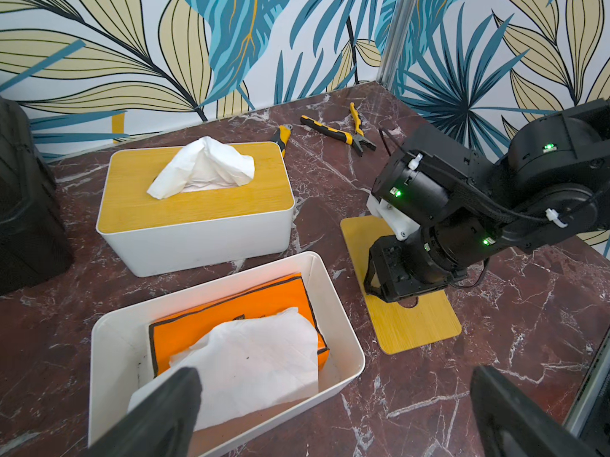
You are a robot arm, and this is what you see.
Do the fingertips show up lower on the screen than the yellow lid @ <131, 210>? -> Yes
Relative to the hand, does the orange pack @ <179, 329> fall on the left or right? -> Left
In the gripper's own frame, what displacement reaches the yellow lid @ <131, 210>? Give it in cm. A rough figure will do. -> 23 cm left, 5 cm down and 22 cm forward
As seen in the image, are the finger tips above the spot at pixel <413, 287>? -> No
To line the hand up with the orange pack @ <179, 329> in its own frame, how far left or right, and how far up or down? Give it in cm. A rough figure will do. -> 15 cm left and 12 cm down
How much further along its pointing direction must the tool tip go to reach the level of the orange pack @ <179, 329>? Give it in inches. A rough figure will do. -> 5 in
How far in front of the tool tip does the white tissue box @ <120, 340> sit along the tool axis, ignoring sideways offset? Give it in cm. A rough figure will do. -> 12 cm
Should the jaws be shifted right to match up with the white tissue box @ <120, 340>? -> No
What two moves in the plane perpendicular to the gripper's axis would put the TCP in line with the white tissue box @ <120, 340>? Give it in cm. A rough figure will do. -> 20 cm left and 12 cm down
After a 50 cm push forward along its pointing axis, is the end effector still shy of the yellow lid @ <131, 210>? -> No
